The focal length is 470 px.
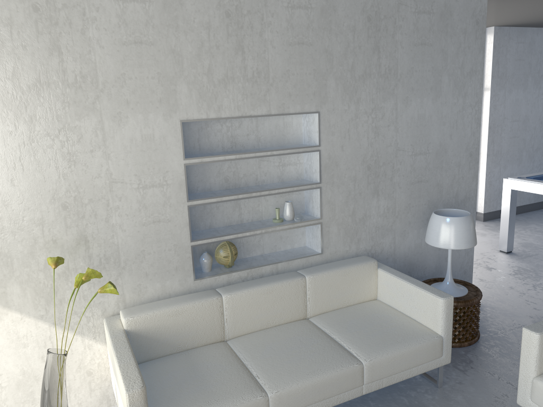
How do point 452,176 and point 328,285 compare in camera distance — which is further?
point 452,176

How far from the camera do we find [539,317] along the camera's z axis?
3682 mm

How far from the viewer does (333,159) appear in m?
3.21

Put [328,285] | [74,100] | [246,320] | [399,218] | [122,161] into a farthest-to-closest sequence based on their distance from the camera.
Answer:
[399,218] > [328,285] > [246,320] > [122,161] > [74,100]

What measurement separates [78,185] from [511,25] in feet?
18.2

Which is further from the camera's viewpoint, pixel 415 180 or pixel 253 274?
pixel 415 180

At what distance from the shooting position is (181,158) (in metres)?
2.75

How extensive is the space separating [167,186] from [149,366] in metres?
1.01

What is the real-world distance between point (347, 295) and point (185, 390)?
129cm

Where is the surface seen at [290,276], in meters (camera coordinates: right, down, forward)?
(0.12, 0.47, 3.01)

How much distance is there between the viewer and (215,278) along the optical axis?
2984mm

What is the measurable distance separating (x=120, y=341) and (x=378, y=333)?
4.79 ft

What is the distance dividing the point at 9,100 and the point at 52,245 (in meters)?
0.77

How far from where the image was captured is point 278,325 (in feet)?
9.76

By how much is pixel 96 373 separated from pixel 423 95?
2.87 metres

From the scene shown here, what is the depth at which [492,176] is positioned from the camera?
629 centimetres

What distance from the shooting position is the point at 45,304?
2.57 metres

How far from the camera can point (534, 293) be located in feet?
13.5

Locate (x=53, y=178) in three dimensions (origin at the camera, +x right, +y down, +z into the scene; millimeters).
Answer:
(-1144, -132, 2472)

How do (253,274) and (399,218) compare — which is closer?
(253,274)

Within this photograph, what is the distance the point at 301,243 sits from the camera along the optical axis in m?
3.47

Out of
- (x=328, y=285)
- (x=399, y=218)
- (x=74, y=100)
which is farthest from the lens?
(x=399, y=218)

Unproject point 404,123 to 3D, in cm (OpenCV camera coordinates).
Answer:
(97, -58, 341)
